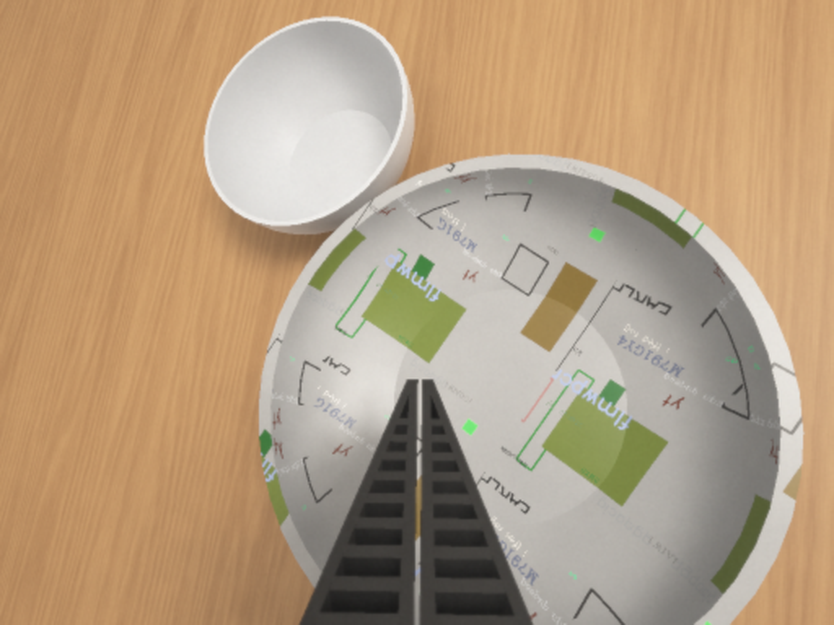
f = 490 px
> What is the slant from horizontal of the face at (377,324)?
30 deg.
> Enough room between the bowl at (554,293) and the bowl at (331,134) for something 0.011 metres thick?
No.
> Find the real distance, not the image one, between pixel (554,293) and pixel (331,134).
0.125 metres.
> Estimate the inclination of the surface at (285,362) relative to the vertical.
8 deg.
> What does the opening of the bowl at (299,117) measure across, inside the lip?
0.083 metres.
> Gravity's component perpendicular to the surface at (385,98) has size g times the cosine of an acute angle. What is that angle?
50 deg.
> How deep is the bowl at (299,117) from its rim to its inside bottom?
0.035 metres.
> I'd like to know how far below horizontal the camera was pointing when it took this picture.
69 deg.
